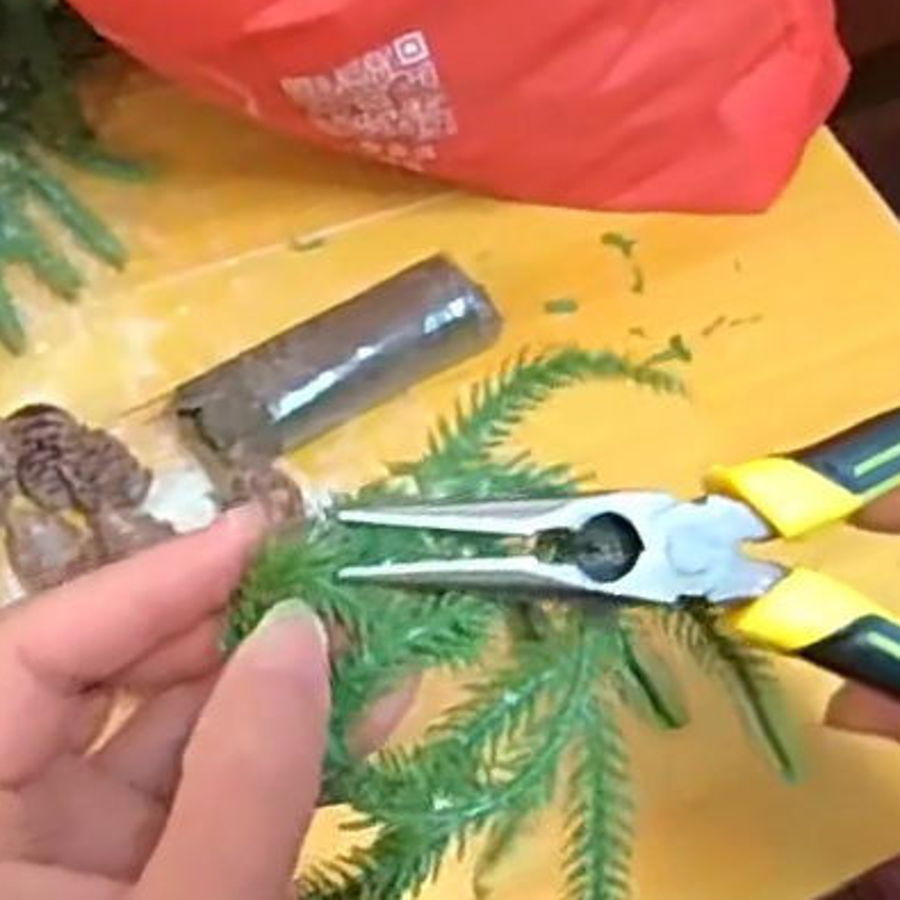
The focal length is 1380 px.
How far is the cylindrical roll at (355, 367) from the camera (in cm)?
47.8
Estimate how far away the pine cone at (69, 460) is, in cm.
44.6
